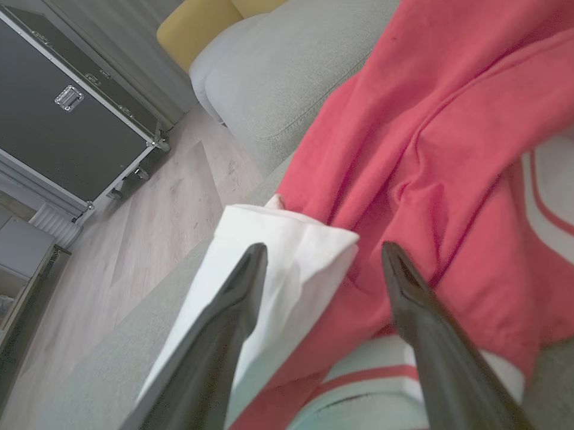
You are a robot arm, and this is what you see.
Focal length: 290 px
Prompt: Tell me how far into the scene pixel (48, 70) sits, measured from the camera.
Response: 193.3 centimeters.

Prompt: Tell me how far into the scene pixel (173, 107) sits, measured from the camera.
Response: 323.6 centimeters.

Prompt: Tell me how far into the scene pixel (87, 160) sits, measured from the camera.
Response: 222.7 centimeters.

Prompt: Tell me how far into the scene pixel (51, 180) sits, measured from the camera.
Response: 220.5 centimeters.

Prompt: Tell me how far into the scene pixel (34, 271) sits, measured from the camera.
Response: 214.0 centimeters.

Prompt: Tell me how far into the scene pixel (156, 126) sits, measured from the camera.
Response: 274.6 centimeters.

